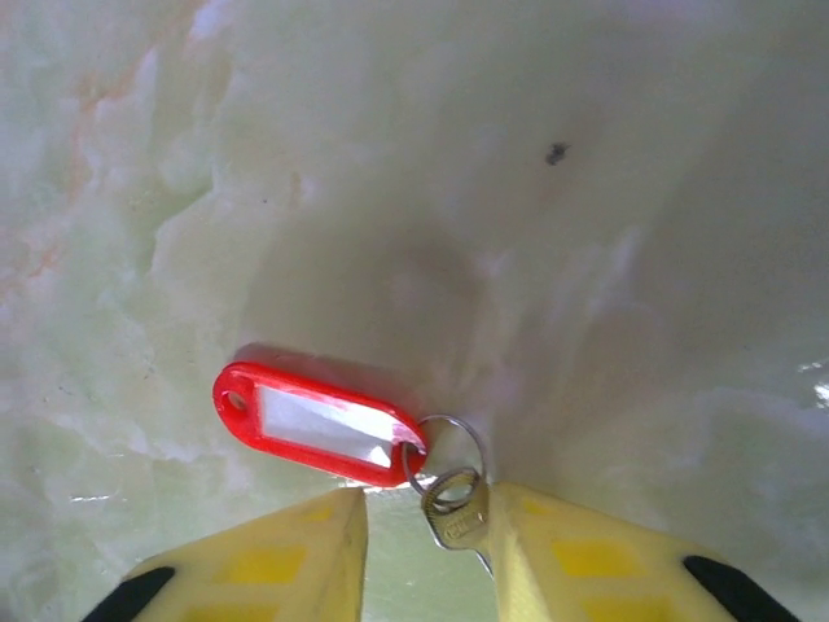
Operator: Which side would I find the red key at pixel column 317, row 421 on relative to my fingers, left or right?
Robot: Left
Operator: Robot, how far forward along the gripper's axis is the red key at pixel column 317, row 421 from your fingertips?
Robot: 19 millimeters
